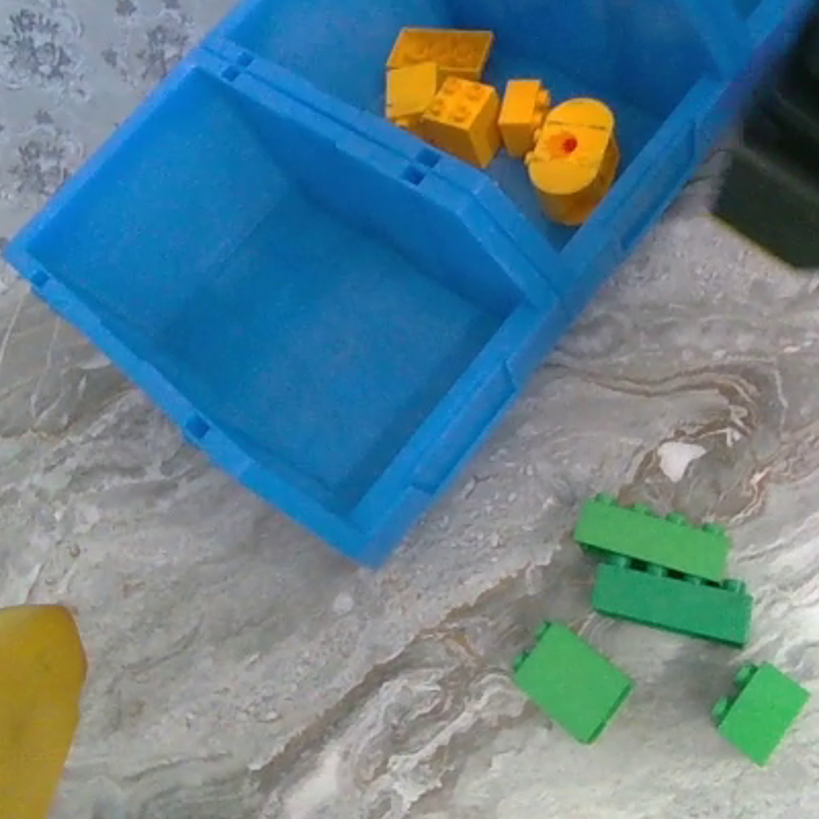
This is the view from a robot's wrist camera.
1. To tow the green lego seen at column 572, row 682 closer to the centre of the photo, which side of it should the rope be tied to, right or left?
Left
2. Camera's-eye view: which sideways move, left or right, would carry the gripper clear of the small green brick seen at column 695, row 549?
Left
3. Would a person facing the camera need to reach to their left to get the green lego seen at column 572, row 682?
Yes
